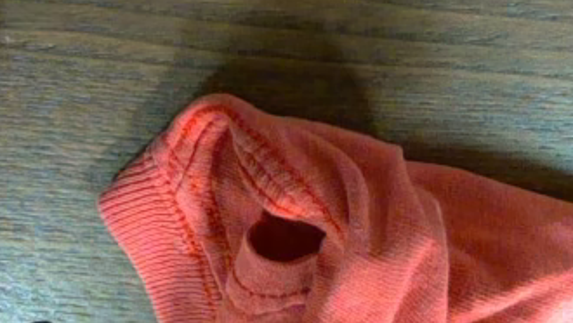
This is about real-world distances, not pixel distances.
As the crow flies, the spot at pixel (87, 285) to the spot at pixel (526, 205) is 11 cm.
The scene depth at the spot at pixel (87, 285) is 14 cm.
The spot at pixel (158, 37) lies at roughly 12 cm from the camera.
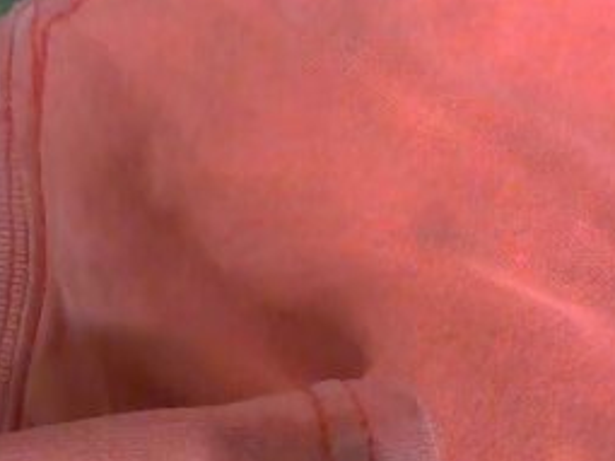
As the crow flies, the spot at pixel (493, 1) to the spot at pixel (47, 34) is 8 cm.
The scene depth at the spot at pixel (47, 34) is 15 cm.
The spot at pixel (418, 44) lies at roughly 13 cm from the camera.
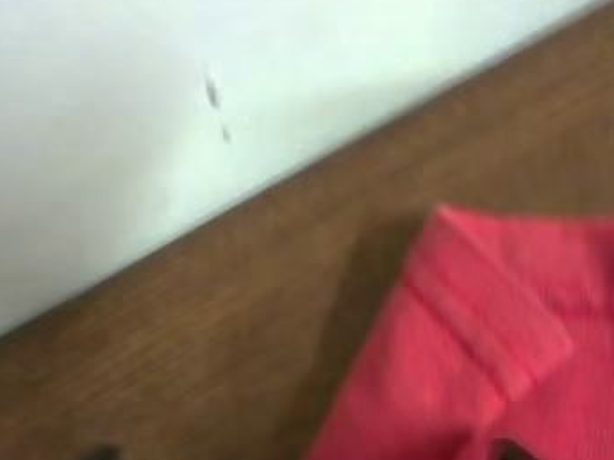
As the crow flies, the spot at pixel (536, 339) to the spot at pixel (9, 61) is 10 cm.
The scene depth at the spot at pixel (9, 61) is 10 cm.
The spot at pixel (439, 259) lies at roughly 12 cm from the camera.
